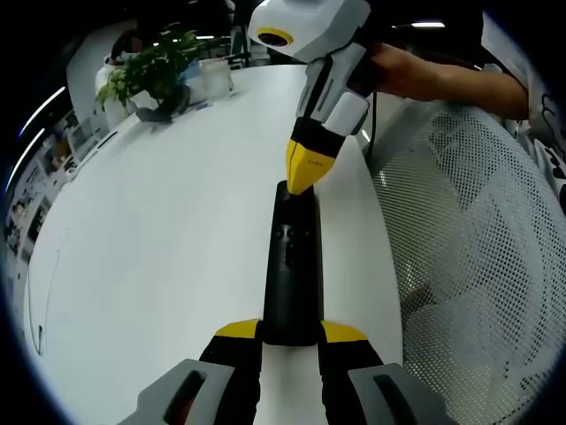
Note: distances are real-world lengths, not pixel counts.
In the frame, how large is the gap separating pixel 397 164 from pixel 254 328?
211 mm

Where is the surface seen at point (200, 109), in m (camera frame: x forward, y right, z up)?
(0.390, -0.250, 0.318)

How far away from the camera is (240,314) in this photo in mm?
127

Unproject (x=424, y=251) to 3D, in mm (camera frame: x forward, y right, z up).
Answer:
(134, 116, -22)

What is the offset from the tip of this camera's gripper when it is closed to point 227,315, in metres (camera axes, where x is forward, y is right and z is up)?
(0.002, -0.047, -0.018)

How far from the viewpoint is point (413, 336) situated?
10.8cm

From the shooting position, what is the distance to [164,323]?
11.7 centimetres

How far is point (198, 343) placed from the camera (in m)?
0.111

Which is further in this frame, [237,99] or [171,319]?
[237,99]

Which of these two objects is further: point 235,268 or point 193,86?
point 193,86

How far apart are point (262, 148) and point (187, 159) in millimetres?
119

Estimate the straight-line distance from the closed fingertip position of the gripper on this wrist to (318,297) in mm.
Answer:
24

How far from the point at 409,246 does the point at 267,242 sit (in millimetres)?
131

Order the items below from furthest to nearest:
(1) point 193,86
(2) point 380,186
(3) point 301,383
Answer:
1. (1) point 193,86
2. (2) point 380,186
3. (3) point 301,383

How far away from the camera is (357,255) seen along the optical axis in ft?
0.502

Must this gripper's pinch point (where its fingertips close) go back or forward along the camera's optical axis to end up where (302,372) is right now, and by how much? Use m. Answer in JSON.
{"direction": "back", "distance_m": 0.024}

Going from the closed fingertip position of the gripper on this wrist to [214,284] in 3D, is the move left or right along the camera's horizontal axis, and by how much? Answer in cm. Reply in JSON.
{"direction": "left", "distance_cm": 6.2}

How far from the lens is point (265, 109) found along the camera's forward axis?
34.6 cm

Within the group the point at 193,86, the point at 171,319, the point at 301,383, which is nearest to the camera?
the point at 301,383

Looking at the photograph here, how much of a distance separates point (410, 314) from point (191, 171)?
302 mm

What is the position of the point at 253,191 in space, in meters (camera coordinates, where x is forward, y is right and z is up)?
(0.198, -0.042, 0.038)

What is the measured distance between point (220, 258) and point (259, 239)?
39 millimetres

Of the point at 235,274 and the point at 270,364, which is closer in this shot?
the point at 270,364

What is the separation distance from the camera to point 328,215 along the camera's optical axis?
178 mm

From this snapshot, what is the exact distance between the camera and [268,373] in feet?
0.330

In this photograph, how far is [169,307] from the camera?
0.410ft

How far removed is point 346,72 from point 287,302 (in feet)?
0.482
